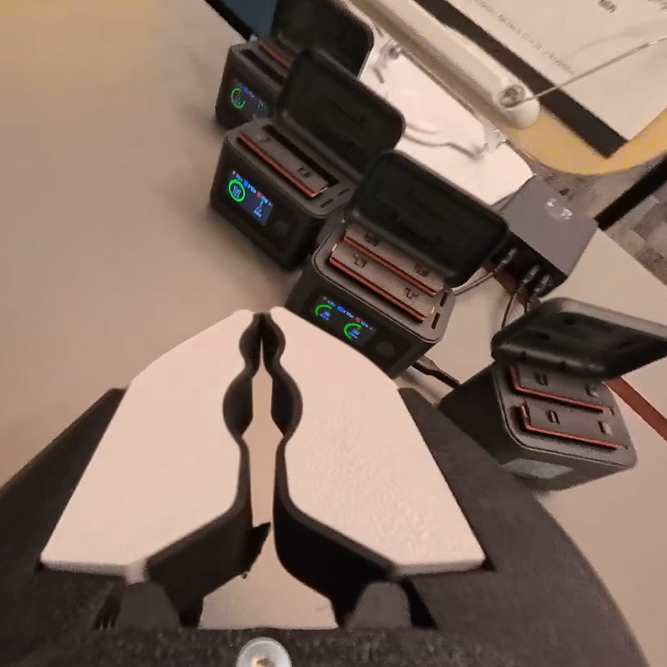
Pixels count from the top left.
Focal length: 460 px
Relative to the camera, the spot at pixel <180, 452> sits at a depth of 0.077 m.
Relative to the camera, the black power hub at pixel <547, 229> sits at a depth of 0.387 m.
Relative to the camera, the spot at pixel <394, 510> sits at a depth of 0.073 m.
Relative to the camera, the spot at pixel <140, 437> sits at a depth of 0.078 m.
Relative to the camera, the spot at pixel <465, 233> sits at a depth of 0.253 m.
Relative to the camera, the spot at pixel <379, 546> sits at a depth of 0.067 m.
